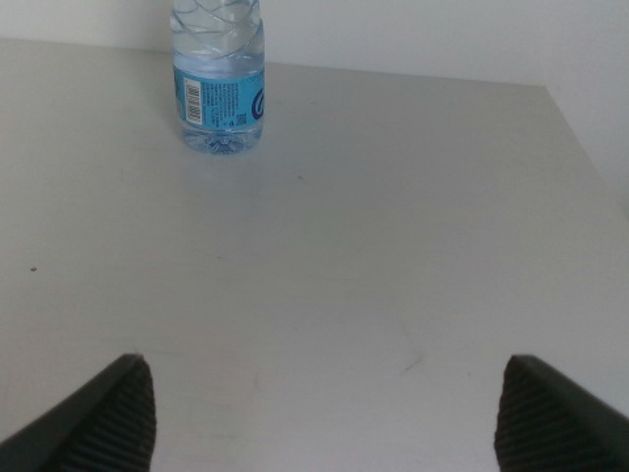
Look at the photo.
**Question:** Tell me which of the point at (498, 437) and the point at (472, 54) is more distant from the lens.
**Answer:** point at (472, 54)

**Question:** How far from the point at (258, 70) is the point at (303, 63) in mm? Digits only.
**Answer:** 190

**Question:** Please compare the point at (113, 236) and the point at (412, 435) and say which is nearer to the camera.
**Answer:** point at (412, 435)

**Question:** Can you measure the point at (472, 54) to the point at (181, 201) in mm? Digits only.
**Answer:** 363

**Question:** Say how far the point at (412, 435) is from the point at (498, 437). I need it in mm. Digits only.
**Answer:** 154

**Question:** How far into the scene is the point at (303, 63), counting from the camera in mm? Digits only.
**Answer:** 620

